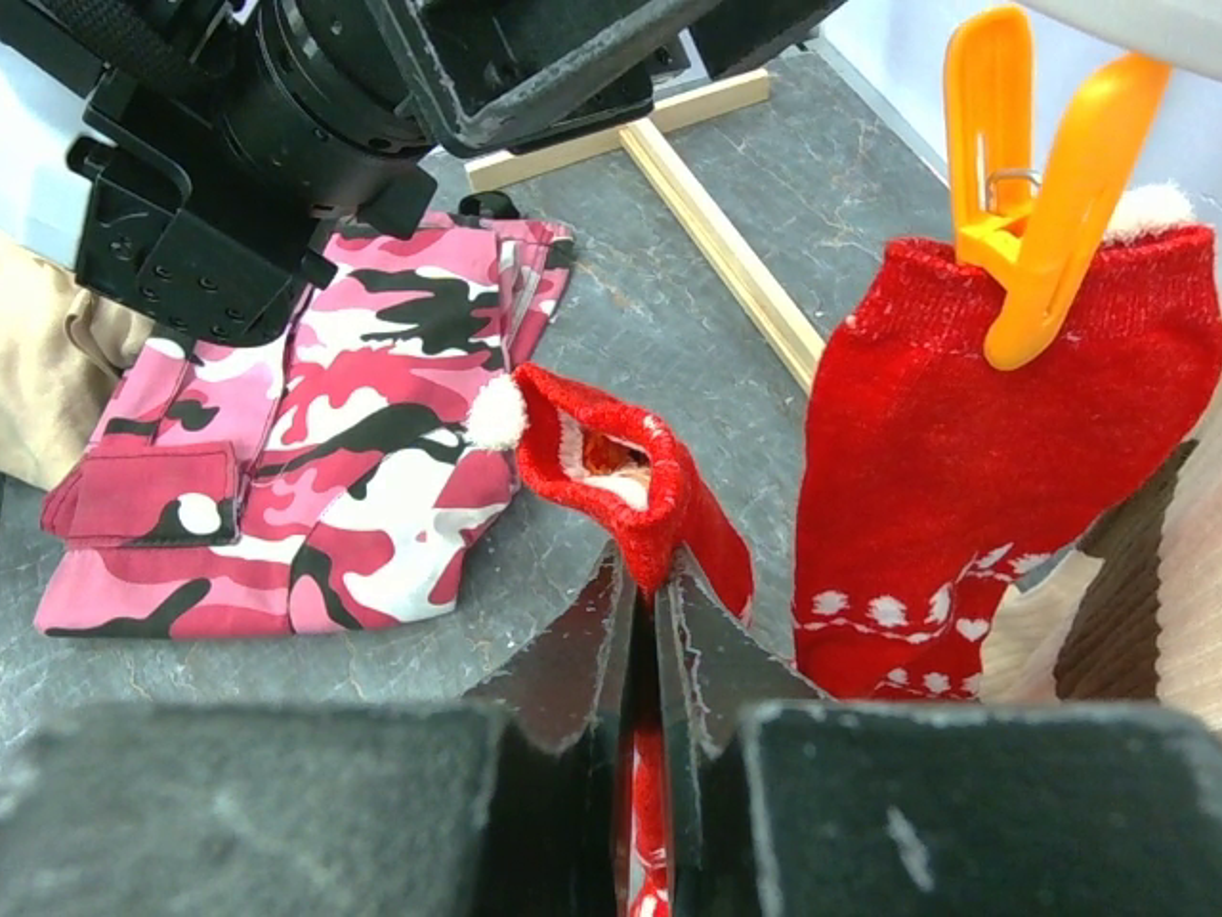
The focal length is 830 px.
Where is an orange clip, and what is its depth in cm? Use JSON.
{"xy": [1028, 234], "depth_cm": 12.5}
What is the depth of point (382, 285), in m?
0.551
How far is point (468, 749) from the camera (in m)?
0.036
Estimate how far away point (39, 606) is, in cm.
48.1
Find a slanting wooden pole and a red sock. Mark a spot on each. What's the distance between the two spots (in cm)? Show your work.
Slanting wooden pole: at (713, 100), depth ~ 70.4 cm
Red sock: at (972, 459), depth ~ 16.4 cm
Difference in the image plane ~ 30.8 cm
Depth difference = 70.4 - 16.4 = 54.0 cm
Distance = sqrt(difference in the image plane**2 + depth difference**2) = sqrt(30.8**2 + 54.0**2) = 62.2 cm
